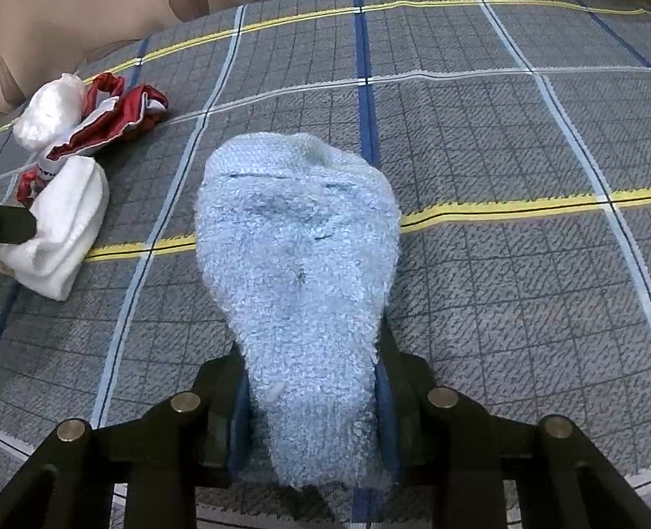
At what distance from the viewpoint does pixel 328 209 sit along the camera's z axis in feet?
0.360

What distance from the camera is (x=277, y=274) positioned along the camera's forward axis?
3.97 inches

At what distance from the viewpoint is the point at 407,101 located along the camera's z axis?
193mm

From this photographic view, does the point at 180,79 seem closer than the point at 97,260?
No

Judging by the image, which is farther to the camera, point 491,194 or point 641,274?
point 491,194

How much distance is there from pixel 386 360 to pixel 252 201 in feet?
0.182

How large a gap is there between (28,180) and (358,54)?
231 millimetres

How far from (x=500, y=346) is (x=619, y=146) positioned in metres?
0.125

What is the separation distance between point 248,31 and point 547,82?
237 millimetres

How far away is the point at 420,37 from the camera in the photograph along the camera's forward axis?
0.231 meters

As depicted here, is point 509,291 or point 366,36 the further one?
point 366,36

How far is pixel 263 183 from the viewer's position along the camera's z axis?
0.107 m

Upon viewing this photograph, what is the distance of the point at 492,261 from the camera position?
13.1cm

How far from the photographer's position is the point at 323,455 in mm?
83

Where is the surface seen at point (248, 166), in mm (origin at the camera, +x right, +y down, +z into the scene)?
(-22, -28, 110)

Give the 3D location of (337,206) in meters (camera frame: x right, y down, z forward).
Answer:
(0.004, -0.017, 0.111)

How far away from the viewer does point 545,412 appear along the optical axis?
99 millimetres
